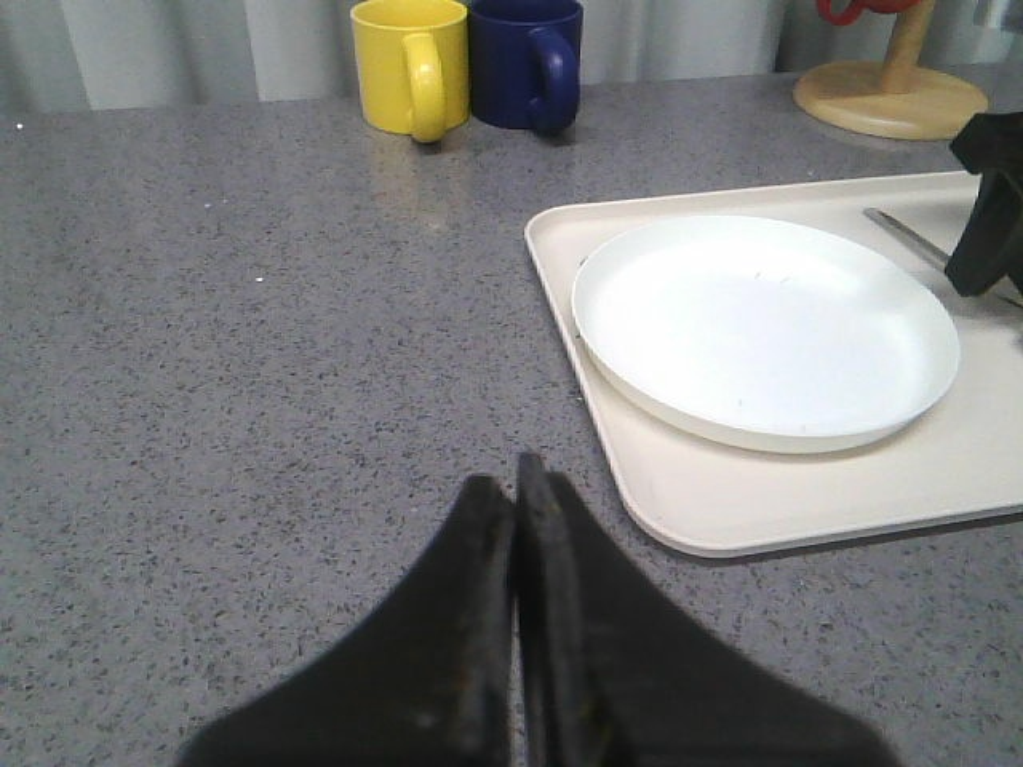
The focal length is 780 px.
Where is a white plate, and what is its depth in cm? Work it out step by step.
Location: (761, 334)
Endpoints: (573, 292), (954, 376)
Apparent size = √((954 - 573)² + (376 - 292)²) = 390 px
True size ≈ 18.2 cm
Distance from the camera = focal length · true size / apparent size = 780 · 18.2 / 390 = 36.4 cm
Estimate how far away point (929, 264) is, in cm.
45.9
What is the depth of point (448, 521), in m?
0.104
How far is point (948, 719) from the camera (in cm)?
25.1
